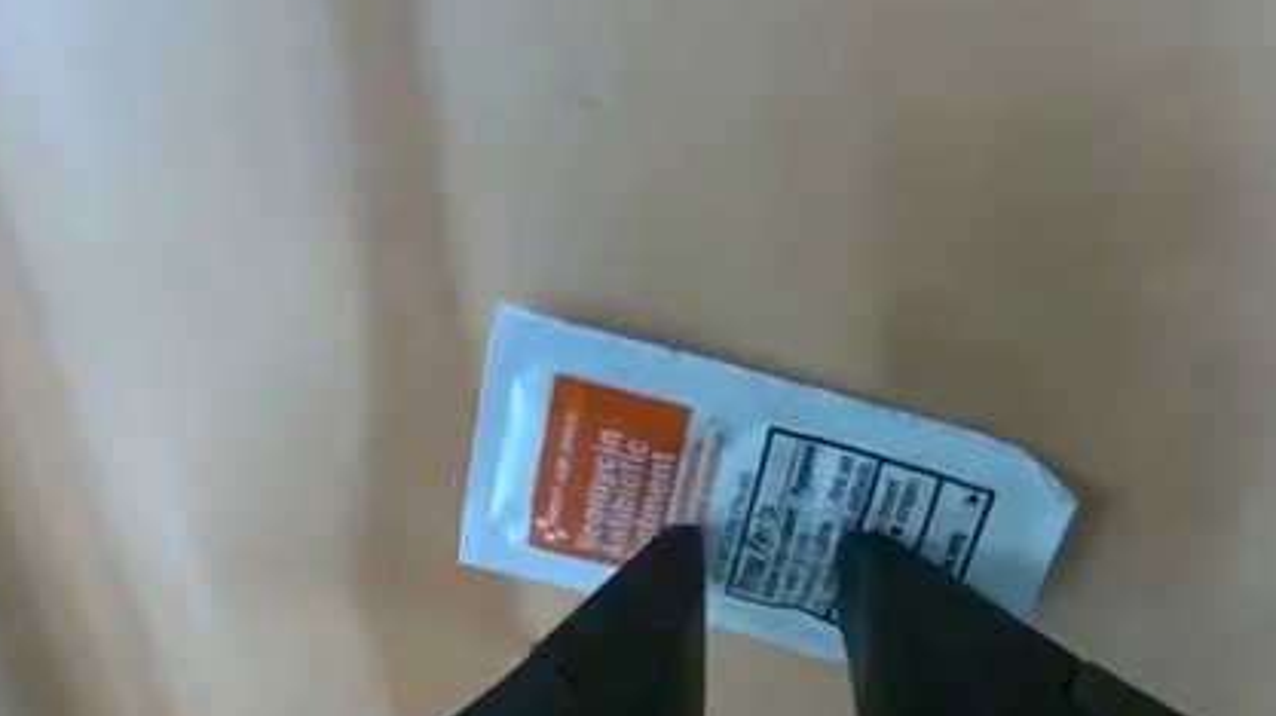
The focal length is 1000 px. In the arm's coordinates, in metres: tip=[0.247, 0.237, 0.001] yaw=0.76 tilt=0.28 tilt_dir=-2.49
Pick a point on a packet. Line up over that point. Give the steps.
Packet: pixel (757, 491)
Where the gripper would land: (799, 582)
Offset right in the image ~ -0.003 m
Offset up in the image ~ 0.014 m
Image right, in the arm's axes = (cos(yaw), sin(yaw)) = (cos(0.76), sin(0.76)) = (0.725, 0.689)
Image up, in the arm's axes = (-sin(yaw), cos(yaw)) = (-0.689, 0.725)
Move = offset right * image right + offset up * image up = -0.003 * (0.725, 0.689) + 0.014 * (-0.689, 0.725) = (-0.012, 0.008) m
Target = tip + move = (0.247, 0.237) + (-0.012, 0.008) = (0.235, 0.245) m
Length of the move = sqrt((-0.012)**2 + 0.008**2) = 0.014 m
Lined up to begin with (within 0.02 m)? 0.014 < 0.02, so yes
